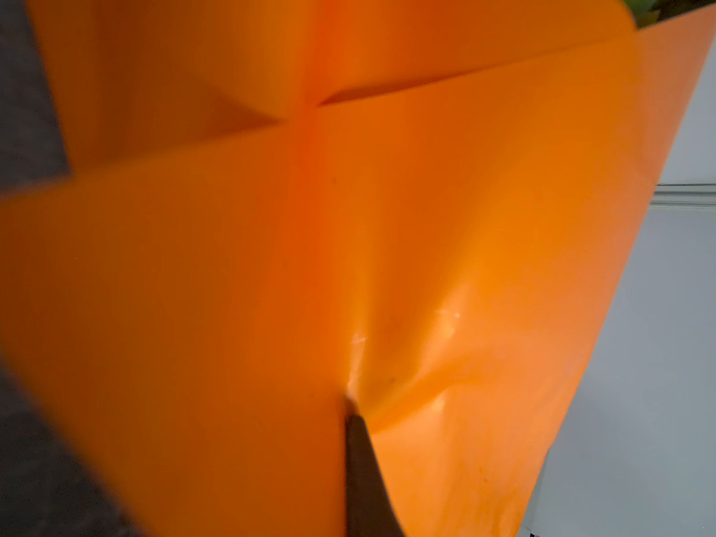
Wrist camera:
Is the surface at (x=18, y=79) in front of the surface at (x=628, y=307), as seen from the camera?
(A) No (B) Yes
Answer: B
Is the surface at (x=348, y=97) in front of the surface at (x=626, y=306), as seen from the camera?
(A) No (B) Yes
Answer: B
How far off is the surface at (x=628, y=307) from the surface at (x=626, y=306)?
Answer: 0.3 centimetres.
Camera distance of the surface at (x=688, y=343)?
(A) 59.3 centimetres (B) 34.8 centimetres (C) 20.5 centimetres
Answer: A
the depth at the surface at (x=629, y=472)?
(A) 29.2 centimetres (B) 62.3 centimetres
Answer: B
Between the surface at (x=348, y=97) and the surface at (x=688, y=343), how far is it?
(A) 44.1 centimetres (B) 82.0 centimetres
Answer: B
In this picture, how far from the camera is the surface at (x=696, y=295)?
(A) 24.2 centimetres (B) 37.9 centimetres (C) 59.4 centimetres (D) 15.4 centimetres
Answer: C
